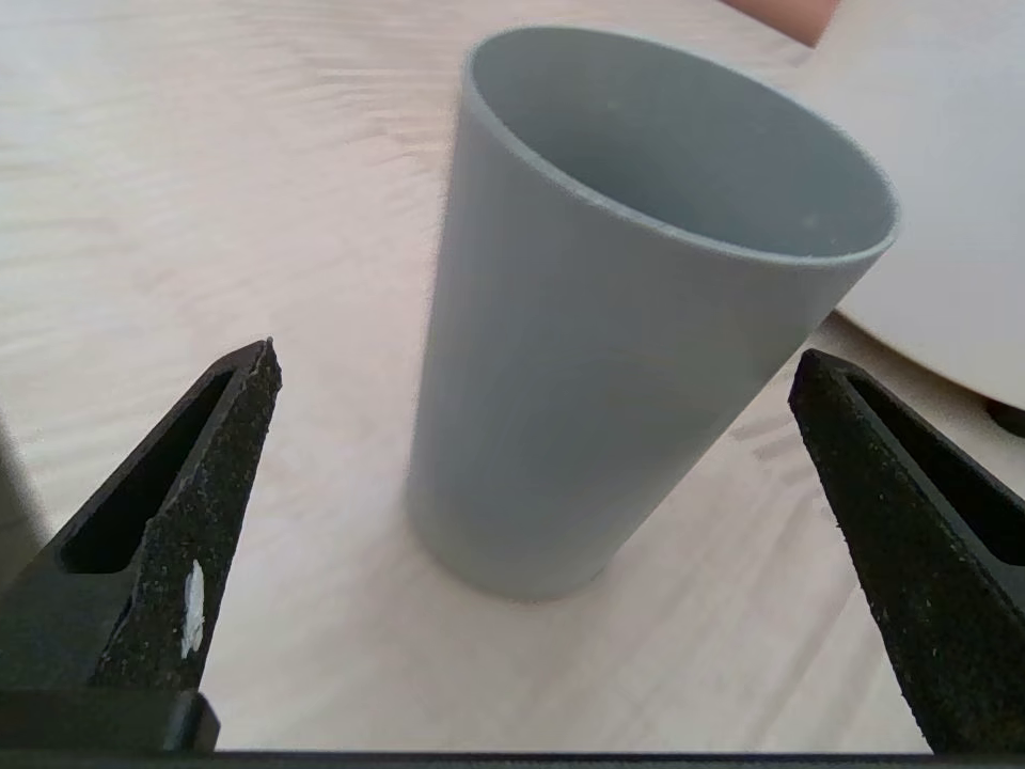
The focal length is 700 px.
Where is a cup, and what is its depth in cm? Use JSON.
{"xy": [610, 320], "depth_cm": 11.6}
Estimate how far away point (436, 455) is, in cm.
17.0
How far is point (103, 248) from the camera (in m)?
0.258
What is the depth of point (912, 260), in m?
0.259
